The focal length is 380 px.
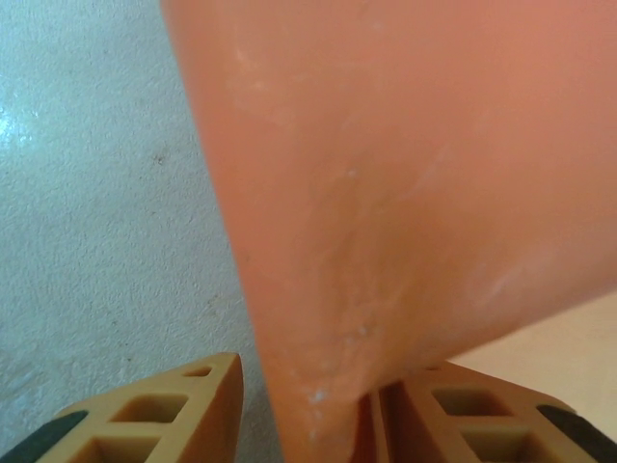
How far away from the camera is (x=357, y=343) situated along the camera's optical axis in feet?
0.307

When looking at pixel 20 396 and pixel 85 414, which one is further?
pixel 20 396

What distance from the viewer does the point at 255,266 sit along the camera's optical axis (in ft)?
0.343

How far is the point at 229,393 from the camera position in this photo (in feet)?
0.269

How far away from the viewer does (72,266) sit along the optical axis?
0.350 ft

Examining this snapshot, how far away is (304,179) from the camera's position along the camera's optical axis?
106mm

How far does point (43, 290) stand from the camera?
105mm

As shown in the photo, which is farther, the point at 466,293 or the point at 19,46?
the point at 19,46

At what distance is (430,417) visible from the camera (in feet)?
0.200

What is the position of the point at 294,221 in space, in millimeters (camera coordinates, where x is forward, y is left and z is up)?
(104, 3, 2)

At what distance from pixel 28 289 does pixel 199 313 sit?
0.162 ft

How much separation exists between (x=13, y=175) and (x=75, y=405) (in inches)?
3.19

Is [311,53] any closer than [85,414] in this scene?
No

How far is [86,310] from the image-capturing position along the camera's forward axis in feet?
0.342

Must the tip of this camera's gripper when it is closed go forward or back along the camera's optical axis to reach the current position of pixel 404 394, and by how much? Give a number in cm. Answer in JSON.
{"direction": "back", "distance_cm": 2.4}

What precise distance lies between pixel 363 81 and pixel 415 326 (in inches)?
2.84

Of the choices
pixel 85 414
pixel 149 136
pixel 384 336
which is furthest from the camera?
pixel 149 136

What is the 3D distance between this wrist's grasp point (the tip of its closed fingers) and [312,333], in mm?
8

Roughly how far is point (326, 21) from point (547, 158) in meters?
0.078

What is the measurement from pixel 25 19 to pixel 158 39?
1.79 inches

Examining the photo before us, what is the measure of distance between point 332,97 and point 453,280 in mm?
63

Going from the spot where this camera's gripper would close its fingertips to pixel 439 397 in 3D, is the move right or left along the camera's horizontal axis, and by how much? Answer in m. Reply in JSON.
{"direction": "right", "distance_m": 0.025}

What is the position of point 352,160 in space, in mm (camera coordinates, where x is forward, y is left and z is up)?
(107, -14, 19)

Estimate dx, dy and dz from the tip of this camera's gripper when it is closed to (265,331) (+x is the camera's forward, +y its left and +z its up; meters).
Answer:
(0.007, 0.011, 0.007)

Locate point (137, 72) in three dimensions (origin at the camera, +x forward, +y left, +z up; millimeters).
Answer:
(120, 54, 50)

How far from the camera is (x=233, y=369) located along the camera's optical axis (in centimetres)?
8.5

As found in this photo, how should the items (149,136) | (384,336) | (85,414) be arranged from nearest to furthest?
1. (85,414)
2. (384,336)
3. (149,136)
